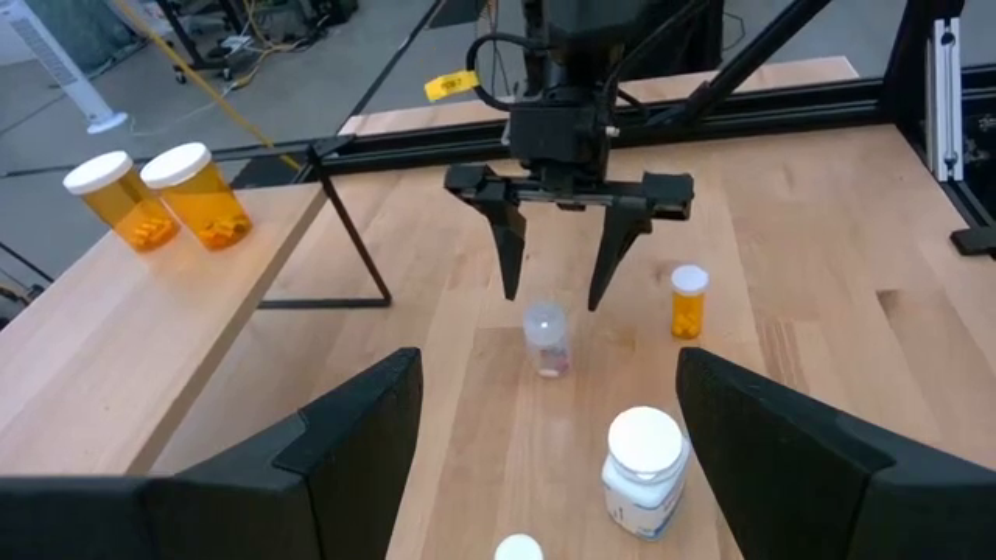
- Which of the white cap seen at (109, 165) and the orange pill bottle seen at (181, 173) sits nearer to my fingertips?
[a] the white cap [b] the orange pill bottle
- b
